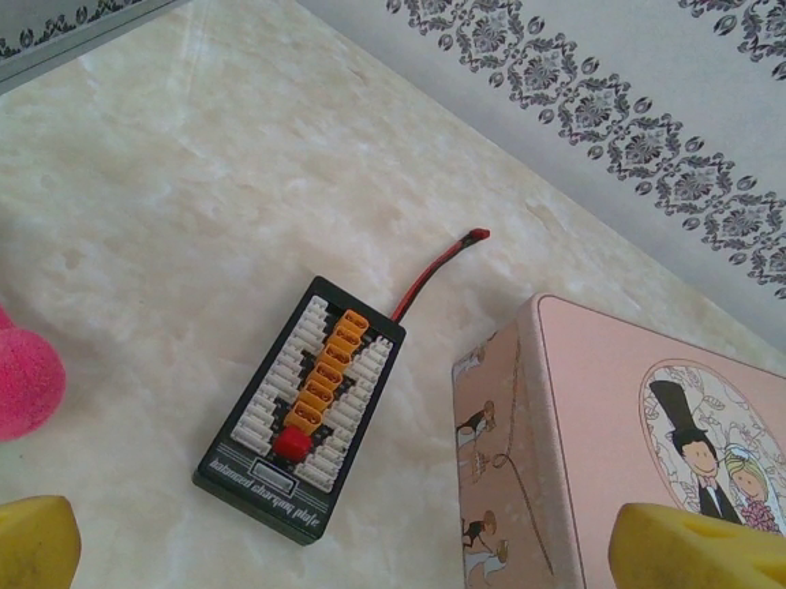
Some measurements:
(1) The connector board seen at (277,460) — depth in millimeters?
Solution: About 266 mm from the camera.
(2) I'd like the distance from the camera to the pink tin seen at (590,415). I need it in millimeters.
Solution: Maybe 267 mm.
(3) Before I do anything, I need to know how wide the connector board seen at (277,460) is. I need it in millimeters.
Solution: Best guess: 66 mm.
